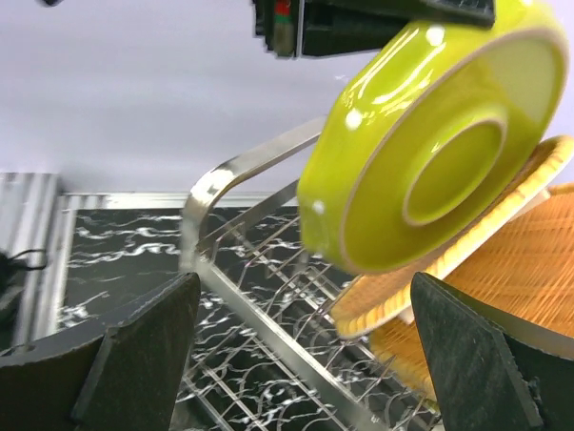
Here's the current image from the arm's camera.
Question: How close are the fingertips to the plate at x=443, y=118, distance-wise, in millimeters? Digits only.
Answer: 110

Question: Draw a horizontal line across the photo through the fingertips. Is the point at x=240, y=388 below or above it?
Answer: below

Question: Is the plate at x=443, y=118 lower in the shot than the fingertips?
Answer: no

